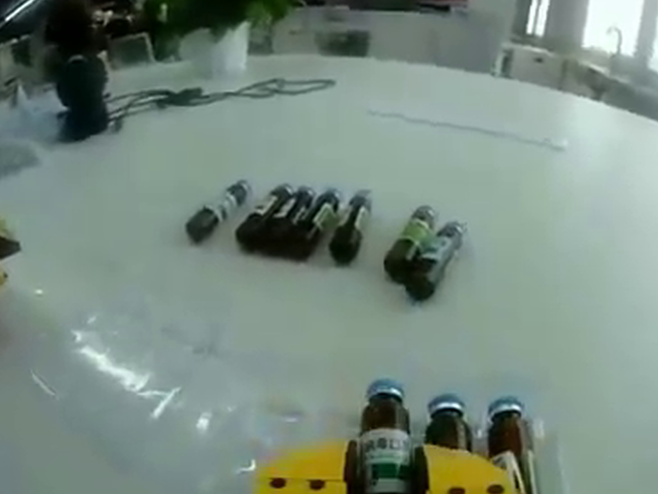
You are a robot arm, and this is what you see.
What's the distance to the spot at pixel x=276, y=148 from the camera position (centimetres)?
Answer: 41.0 centimeters
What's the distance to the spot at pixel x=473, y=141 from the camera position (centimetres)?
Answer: 43.6 centimeters
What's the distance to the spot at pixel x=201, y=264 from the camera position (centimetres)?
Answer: 24.3 centimeters
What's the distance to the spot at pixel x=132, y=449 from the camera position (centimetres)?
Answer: 13.5 centimeters
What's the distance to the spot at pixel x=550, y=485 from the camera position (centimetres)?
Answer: 11.2 centimeters
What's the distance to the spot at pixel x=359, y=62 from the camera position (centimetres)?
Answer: 99.3 centimeters
